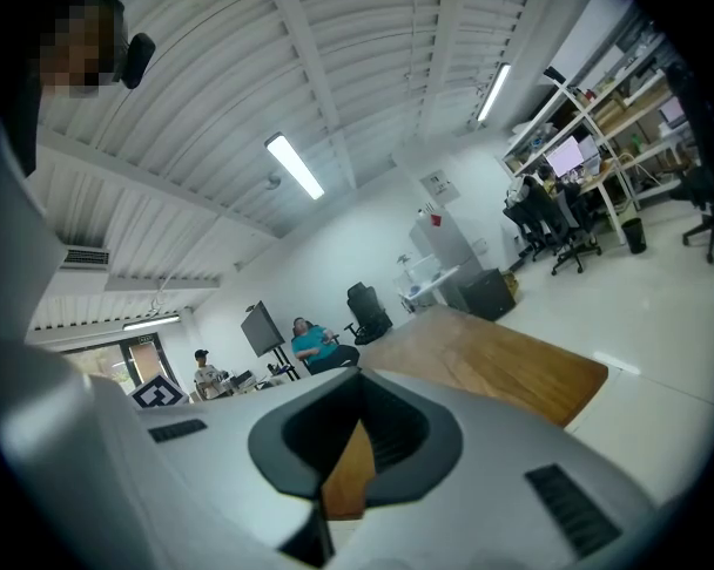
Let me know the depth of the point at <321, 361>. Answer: 205 centimeters
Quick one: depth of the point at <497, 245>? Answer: 219 centimeters
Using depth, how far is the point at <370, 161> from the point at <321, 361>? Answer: 298 centimeters
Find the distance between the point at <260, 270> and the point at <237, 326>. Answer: 120 centimeters
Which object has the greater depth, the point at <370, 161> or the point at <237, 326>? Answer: the point at <237, 326>
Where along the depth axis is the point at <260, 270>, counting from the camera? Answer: 289 centimeters
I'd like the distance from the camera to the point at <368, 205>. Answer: 260 centimeters
